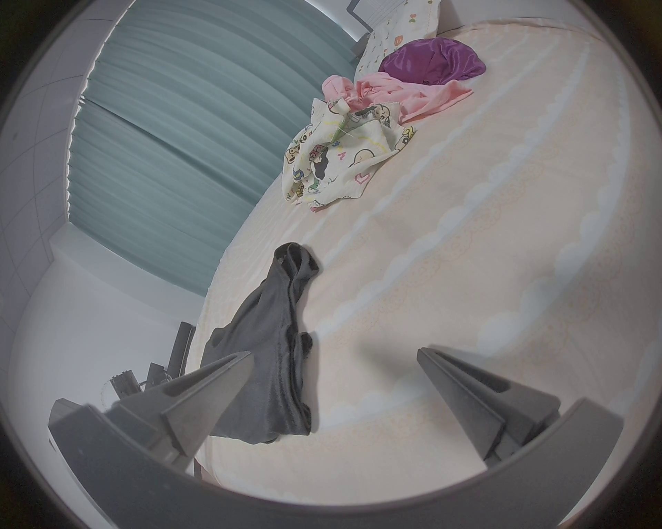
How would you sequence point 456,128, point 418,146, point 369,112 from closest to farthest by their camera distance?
point 456,128, point 418,146, point 369,112

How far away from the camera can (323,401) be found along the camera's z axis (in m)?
0.124

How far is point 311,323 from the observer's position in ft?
0.594

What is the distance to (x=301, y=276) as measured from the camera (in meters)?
0.211

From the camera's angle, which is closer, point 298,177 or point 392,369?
point 392,369

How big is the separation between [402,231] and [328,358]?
0.127m

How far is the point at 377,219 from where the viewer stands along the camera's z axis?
17.7 cm

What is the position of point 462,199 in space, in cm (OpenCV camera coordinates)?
(10.1, -5.0, 11.2)

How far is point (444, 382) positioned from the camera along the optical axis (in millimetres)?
61

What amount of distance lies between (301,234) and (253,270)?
20.4 centimetres

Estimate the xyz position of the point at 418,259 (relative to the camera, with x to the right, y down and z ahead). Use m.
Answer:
(0.065, -0.004, 0.123)

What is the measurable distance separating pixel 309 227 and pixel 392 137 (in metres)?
0.185

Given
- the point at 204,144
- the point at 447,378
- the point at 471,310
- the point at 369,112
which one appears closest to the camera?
the point at 447,378

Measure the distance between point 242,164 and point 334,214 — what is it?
1542mm

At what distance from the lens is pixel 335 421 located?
108mm

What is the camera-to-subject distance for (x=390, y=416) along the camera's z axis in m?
0.085

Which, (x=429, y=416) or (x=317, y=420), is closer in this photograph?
(x=429, y=416)

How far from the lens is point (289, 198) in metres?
0.385

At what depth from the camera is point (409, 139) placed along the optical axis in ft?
0.634

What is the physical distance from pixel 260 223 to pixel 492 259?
724mm

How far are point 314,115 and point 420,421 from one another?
445 mm

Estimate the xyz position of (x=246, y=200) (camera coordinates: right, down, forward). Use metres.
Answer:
(-0.804, -0.616, 1.552)

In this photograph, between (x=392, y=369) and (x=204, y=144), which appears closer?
(x=392, y=369)
